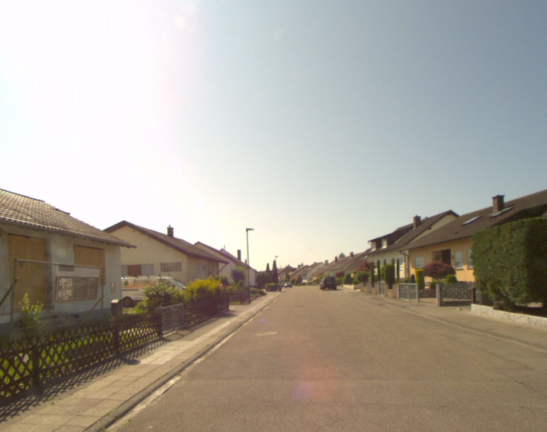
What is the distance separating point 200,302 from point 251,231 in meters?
9.50

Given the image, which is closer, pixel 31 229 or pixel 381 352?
pixel 381 352

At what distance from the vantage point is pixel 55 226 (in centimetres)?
1370

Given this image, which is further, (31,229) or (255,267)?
(255,267)

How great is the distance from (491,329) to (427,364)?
5302mm

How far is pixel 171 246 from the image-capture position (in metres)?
28.5

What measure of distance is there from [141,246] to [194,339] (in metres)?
20.5

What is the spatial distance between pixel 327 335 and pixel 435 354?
140 inches

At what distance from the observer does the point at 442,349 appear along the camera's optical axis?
847cm

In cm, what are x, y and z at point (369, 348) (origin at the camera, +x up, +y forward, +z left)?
(-312, 859, -224)

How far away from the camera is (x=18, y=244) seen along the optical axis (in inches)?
447

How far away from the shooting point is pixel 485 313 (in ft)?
43.7

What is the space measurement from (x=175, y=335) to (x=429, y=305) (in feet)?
47.2

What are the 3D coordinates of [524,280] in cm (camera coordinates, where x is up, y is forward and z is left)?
(-187, 1100, -702)

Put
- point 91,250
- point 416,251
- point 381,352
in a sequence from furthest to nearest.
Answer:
point 416,251 > point 91,250 > point 381,352

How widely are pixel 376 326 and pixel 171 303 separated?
7248mm

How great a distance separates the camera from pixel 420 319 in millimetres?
14389

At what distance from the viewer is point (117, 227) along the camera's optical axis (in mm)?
29051

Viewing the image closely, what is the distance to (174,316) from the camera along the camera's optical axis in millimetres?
12380

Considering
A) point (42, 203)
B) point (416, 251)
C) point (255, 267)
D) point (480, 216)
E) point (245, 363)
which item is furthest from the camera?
point (255, 267)

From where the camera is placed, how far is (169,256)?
28896mm

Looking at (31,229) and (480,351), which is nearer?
(480,351)

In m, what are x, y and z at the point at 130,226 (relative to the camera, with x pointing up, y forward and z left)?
(-0.86, 28.97, 11.37)
